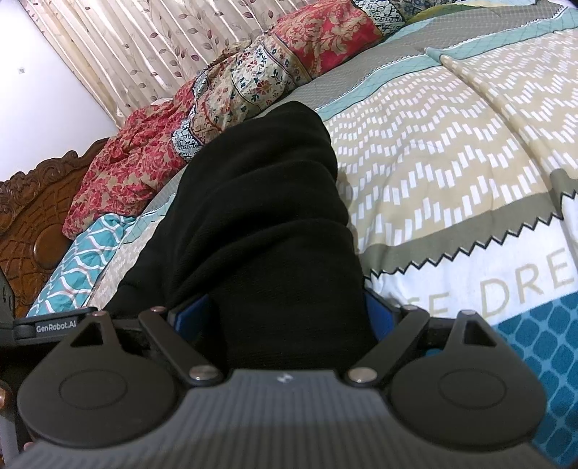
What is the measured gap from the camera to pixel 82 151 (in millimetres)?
1137

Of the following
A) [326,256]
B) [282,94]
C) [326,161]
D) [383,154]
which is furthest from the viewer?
[282,94]

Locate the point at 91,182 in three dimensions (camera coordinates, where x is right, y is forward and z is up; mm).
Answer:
(-874, 986, 224)

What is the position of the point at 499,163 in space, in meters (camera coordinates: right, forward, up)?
(0.133, 0.123, 0.042)

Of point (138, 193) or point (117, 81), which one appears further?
point (117, 81)

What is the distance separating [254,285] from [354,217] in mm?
100

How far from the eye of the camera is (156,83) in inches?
47.66

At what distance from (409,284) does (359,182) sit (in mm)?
111

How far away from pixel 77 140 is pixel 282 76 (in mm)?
1273

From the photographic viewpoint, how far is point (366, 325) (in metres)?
0.107

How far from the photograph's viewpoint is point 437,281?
0.117 meters

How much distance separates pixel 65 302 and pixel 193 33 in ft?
4.195

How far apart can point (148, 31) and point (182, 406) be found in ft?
5.318

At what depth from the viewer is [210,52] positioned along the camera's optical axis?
1.084 m

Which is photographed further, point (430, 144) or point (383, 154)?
point (383, 154)

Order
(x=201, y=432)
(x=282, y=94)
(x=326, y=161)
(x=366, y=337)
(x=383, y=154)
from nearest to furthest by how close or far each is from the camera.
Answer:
1. (x=201, y=432)
2. (x=366, y=337)
3. (x=326, y=161)
4. (x=383, y=154)
5. (x=282, y=94)

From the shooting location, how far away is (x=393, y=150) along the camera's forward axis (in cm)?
20.9

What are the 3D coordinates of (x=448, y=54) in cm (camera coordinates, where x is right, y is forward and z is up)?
(23.6, 26.6, 25.3)

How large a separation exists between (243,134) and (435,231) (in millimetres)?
131

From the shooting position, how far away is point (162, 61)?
112.6 centimetres

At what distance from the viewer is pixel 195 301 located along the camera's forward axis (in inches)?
4.39

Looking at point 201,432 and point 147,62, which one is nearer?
point 201,432

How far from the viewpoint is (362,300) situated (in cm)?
11.6
